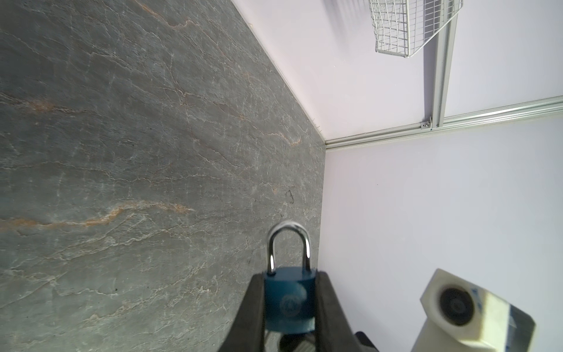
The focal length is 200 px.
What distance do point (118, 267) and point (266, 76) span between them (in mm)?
455

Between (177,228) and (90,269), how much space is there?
0.09 m

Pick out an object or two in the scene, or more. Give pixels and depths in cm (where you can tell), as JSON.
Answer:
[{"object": "slate table", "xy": [122, 152], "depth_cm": 23.4}, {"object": "shackle", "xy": [287, 226]}]

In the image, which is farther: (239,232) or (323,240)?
(323,240)

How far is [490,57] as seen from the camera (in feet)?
1.53

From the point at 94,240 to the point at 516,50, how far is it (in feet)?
2.73

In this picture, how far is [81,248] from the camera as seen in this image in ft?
0.65

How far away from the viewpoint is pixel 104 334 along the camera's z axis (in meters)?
0.21

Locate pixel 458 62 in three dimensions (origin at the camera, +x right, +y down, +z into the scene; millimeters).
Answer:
(428, -256, 487)

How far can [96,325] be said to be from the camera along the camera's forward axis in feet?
0.67

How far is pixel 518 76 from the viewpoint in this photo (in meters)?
0.50

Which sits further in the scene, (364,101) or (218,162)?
(364,101)

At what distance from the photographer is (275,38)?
1.664ft

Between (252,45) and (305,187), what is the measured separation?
390 millimetres

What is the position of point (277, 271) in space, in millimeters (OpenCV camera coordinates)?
(-3, 42, 90)

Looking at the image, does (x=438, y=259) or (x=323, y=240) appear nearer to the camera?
(x=438, y=259)

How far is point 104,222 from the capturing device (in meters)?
0.22

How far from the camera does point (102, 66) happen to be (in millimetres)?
225
